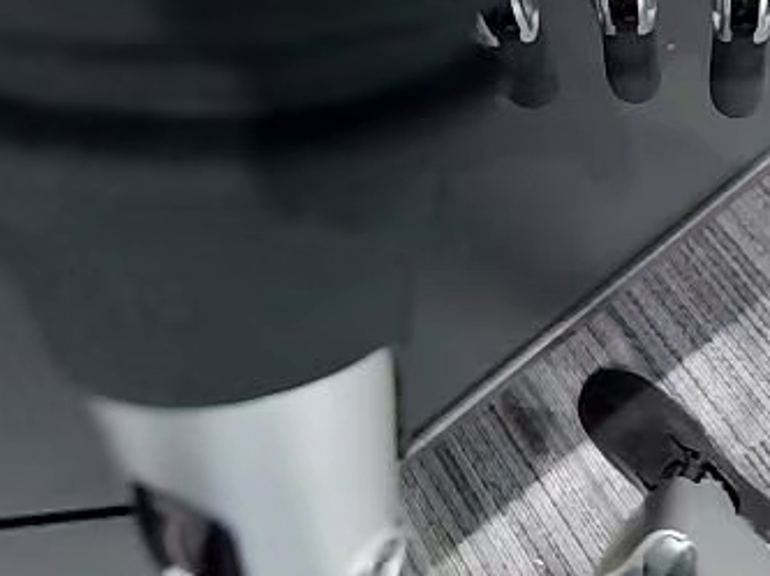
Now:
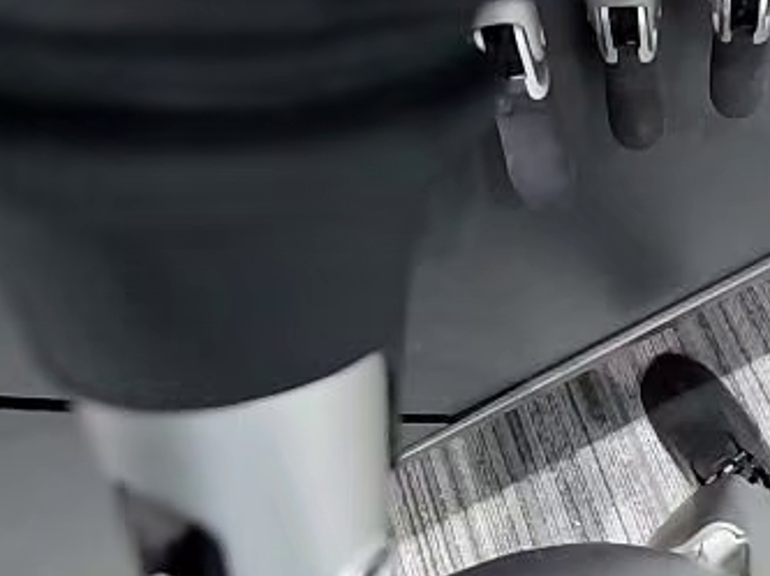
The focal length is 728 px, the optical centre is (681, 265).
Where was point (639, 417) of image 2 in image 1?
[582, 441]
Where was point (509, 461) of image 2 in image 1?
[458, 515]
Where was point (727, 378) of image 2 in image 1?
[662, 382]
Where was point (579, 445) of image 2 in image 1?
[527, 483]
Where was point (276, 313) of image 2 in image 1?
on the gripper
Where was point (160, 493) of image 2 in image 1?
on the gripper
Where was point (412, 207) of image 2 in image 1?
on the gripper
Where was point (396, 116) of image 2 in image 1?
on the gripper
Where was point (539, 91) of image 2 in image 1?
hidden
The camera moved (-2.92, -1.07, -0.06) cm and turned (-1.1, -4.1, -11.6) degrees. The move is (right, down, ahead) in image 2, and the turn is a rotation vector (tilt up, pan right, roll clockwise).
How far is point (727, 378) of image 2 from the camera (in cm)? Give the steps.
In image 1: (662, 382)
Lens distortion: small
Corrected for the turn = (662, 382) rotated by (1.1, 4.1, 11.6) degrees = (692, 367)
Shift in x = 692 - 727 = -35 px
Pixels from centre = 692 - 681 = 11 px
Depth = (focal length · move right - pixels from centre · move ahead) / shift = (728 · (-2.92) - 11 · (-0.06)) / (-35) = (-2125.76 - (-0.66)) / (-35) = -2125.1 / (-35) = 60.7 cm
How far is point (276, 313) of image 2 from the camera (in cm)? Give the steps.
In image 1: it moves with the camera, so can't triangulate
Depth by eye ≈ 6.2 cm
